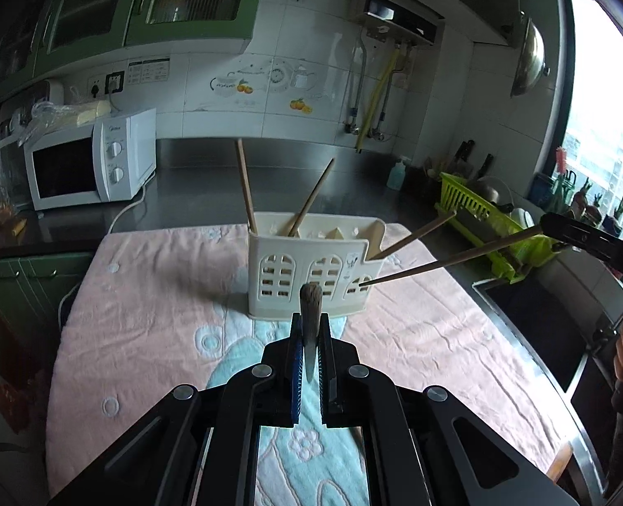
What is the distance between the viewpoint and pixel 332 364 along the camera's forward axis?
3.27 inches

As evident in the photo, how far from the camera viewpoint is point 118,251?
40.9cm

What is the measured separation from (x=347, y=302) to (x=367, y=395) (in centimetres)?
32.0

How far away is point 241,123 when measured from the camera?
904 millimetres

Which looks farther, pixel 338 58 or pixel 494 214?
pixel 338 58

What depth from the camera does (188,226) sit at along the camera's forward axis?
544mm

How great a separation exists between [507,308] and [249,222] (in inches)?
25.96

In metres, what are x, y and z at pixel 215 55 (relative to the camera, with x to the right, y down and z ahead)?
(-0.360, -0.746, 0.696)

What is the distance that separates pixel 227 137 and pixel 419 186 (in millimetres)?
846

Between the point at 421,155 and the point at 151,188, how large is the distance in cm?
113.1

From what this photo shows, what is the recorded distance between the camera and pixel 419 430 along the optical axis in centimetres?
6.0

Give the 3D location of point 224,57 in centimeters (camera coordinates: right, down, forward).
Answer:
(-32.7, -74.1, 71.4)

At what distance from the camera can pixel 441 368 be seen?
33.2 cm

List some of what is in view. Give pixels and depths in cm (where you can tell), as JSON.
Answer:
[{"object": "chopstick", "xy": [310, 303], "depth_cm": 10.7}, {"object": "green dish rack", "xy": [507, 230]}, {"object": "white microwave", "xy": [91, 159]}, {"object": "sink", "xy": [549, 320]}, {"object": "cream utensil holder", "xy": [310, 274], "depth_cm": 33.0}, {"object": "steel counter", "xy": [351, 188], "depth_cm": 97.5}]

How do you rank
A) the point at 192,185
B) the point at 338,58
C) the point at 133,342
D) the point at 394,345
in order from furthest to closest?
the point at 338,58, the point at 192,185, the point at 394,345, the point at 133,342

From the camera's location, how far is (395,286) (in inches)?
19.08

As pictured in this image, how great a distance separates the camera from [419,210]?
0.938 meters

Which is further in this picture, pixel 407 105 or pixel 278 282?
pixel 407 105
